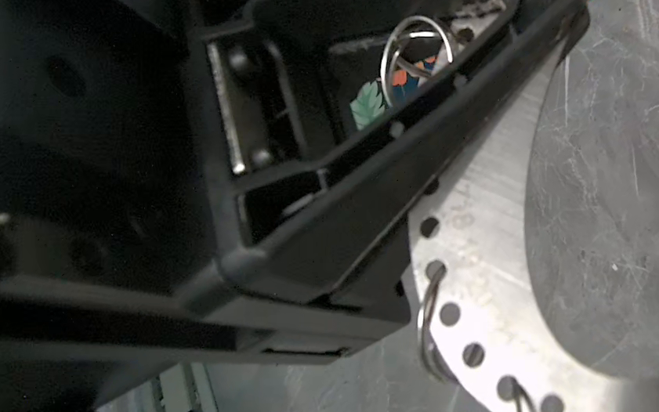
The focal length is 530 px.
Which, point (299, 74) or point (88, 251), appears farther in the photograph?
point (299, 74)

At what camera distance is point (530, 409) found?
3.33 inches

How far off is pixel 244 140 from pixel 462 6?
5.0 centimetres

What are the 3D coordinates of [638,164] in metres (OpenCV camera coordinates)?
(0.266, -0.032, 0.408)

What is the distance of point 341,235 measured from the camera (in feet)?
0.321

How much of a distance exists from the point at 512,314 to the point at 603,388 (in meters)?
0.019

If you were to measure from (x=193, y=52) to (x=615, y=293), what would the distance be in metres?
0.344

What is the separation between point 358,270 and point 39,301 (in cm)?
4.7

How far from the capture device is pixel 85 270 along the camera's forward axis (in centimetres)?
9.5

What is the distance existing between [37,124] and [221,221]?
1.03 inches

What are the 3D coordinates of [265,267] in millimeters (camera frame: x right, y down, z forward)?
(-8, 9, 93)

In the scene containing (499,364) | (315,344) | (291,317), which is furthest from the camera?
(315,344)

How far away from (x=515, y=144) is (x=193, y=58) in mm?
63

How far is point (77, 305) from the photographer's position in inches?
3.79

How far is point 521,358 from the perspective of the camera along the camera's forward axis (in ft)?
0.285

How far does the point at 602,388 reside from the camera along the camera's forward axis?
79 mm

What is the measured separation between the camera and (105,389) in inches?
5.10

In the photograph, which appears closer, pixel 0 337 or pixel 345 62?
pixel 0 337

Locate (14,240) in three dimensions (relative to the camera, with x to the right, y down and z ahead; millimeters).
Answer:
(-38, 4, 89)

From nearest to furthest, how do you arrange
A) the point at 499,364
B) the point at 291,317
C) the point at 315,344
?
the point at 499,364 → the point at 291,317 → the point at 315,344

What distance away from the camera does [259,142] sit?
105 mm

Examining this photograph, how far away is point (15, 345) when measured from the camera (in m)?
0.091

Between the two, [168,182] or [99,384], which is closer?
[168,182]
